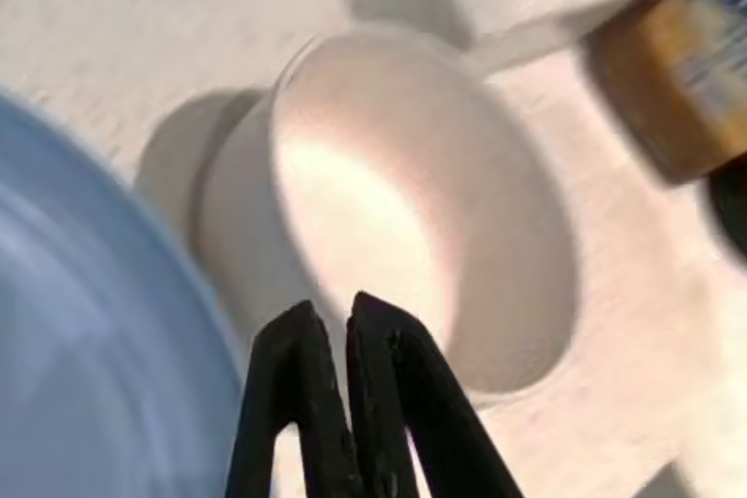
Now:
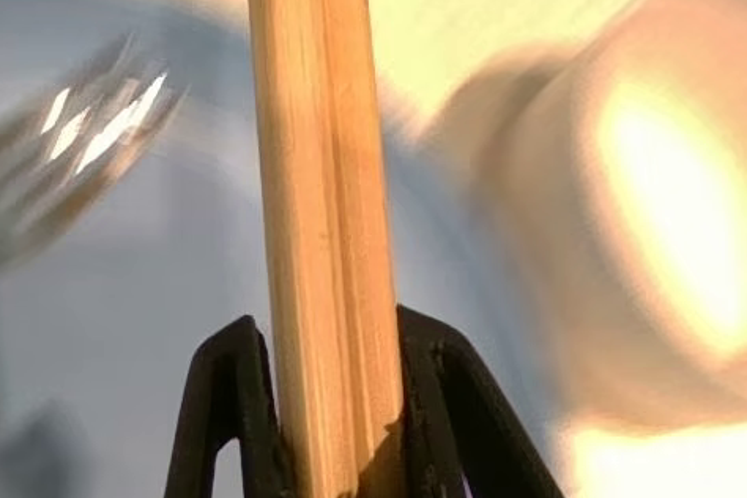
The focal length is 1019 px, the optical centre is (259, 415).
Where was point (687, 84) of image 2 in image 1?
[367, 113]
